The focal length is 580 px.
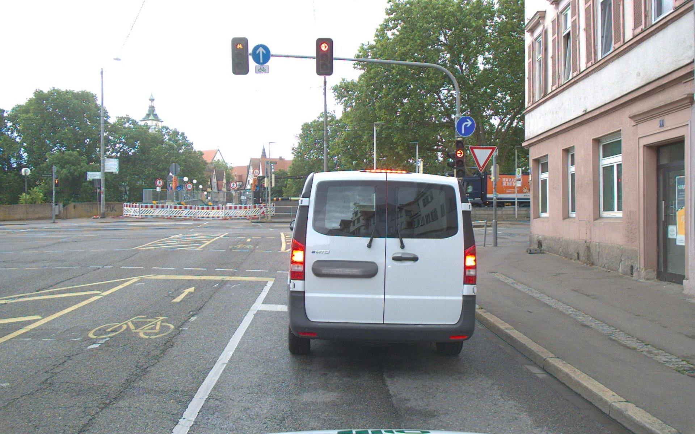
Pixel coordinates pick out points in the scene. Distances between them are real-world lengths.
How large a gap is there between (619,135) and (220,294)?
931 centimetres

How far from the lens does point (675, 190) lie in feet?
37.5

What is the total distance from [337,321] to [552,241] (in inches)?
521

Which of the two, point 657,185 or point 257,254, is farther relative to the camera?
point 257,254

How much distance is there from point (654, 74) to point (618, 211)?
10.8 feet

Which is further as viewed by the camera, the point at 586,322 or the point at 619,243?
the point at 619,243

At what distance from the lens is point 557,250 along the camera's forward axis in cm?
1681

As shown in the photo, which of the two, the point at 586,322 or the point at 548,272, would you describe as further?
the point at 548,272

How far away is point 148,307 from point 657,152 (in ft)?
31.7

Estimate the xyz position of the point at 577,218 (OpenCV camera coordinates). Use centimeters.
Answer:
(591, 13, 1541)

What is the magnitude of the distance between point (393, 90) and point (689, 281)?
36248 millimetres

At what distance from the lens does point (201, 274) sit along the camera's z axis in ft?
40.6

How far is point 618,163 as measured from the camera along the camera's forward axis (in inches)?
520

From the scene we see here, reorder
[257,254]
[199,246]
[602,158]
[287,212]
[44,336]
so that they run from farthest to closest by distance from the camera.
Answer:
1. [287,212]
2. [199,246]
3. [257,254]
4. [602,158]
5. [44,336]

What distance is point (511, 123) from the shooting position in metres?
46.4

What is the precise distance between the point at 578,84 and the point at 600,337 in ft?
31.8

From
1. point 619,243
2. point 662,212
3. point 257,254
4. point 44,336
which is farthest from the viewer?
point 257,254

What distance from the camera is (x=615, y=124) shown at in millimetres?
12841

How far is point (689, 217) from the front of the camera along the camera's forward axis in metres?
10.00

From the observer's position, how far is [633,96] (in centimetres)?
1174

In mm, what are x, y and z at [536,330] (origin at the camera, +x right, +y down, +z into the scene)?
(2229, 1356, 7109)

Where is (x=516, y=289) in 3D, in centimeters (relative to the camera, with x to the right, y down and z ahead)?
(299, 132, 1071)

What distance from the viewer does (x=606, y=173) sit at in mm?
13954
